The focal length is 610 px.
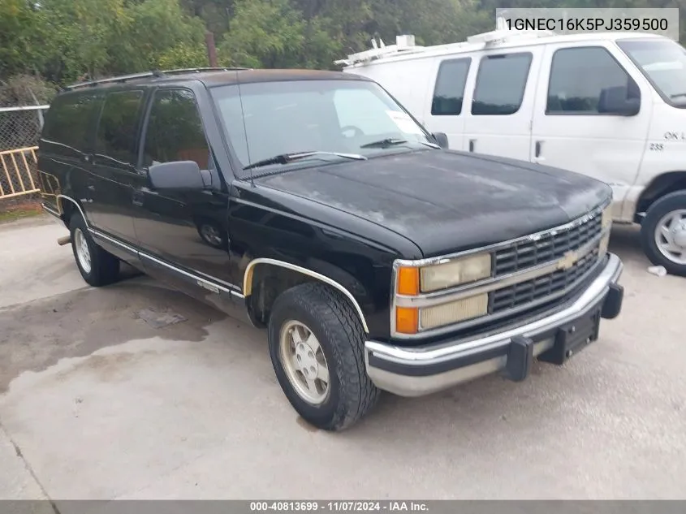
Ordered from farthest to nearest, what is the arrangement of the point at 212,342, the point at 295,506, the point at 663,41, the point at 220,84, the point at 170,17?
the point at 170,17, the point at 663,41, the point at 212,342, the point at 220,84, the point at 295,506

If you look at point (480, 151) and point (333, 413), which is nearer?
point (333, 413)

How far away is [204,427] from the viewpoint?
11.3 ft

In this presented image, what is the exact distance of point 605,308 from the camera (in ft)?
11.4

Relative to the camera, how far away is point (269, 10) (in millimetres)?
15805

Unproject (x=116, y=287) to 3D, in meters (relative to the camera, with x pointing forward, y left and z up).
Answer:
(5.91, 2.20, -0.29)

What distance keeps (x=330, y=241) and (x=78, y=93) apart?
4014mm

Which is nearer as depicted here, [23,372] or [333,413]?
[333,413]

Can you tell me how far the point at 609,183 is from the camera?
5641 mm

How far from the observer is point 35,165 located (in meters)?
10.6

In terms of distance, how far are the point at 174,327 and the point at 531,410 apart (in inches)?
111

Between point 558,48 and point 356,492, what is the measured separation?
4806 mm

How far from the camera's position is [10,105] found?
10.9 m

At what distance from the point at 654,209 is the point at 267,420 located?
399cm

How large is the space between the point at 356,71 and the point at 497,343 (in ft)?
20.0

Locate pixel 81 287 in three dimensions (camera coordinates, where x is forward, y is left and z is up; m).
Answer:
(6.01, 2.59, -0.30)

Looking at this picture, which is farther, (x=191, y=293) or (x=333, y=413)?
(x=191, y=293)

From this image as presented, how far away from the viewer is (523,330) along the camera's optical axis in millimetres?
2895

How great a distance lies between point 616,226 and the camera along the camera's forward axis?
6.98m

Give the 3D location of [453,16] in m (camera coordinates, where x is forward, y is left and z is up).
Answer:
(20.34, -3.70, 8.04)

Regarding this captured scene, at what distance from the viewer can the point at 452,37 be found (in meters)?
20.5

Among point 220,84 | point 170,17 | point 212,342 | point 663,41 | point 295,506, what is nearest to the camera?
point 295,506

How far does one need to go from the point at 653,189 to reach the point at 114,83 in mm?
4868
